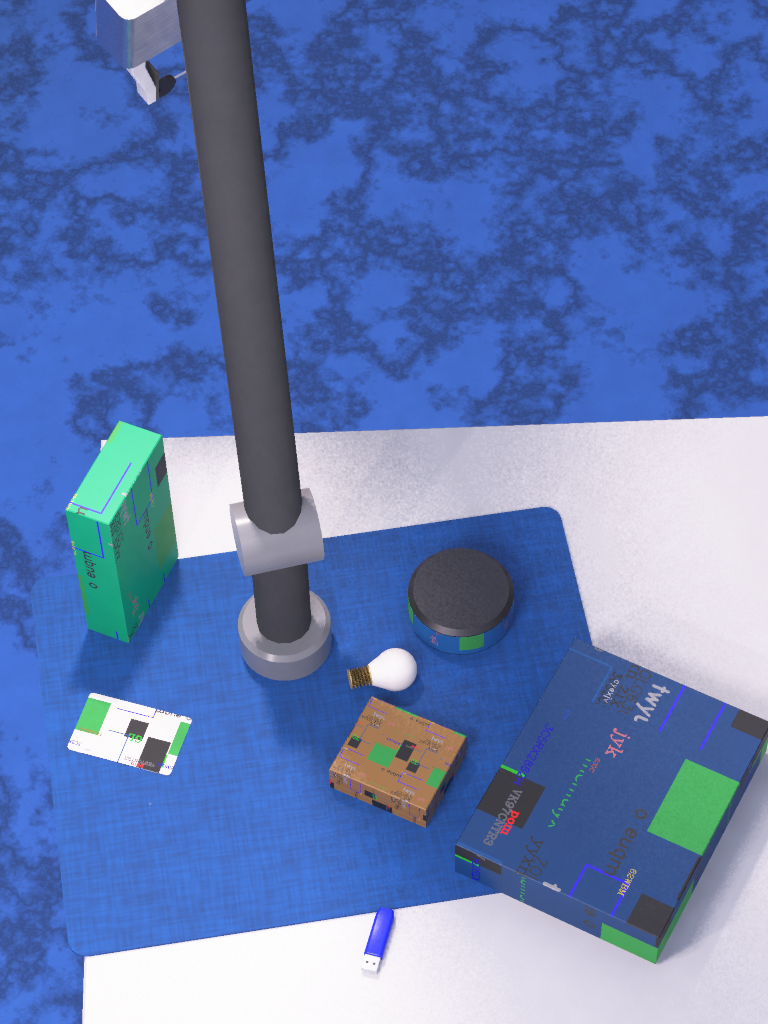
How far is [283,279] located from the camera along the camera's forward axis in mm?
3660

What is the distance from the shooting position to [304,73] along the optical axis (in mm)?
3877

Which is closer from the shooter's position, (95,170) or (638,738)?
(638,738)

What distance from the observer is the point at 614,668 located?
7.014 feet

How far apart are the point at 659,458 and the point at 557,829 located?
394 millimetres

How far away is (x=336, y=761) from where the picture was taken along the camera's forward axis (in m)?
2.11

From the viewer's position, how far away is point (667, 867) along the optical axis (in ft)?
6.68

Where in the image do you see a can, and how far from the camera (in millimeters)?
(460, 601), 2187 millimeters

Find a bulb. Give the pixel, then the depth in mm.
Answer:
(386, 671), 2157 mm

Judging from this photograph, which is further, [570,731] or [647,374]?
[647,374]

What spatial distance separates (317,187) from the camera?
12.313 feet

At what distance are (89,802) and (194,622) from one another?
0.595ft

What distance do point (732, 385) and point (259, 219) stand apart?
1778 mm

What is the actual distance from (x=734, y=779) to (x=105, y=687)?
0.50 metres

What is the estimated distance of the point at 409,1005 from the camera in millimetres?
2027

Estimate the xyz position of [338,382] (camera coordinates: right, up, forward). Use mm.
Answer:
(-59, 168, 3559)

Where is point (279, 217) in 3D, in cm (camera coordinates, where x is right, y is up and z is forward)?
(-14.2, 39.9, 372.3)

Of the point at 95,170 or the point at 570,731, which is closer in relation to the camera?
the point at 570,731

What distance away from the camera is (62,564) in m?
3.40
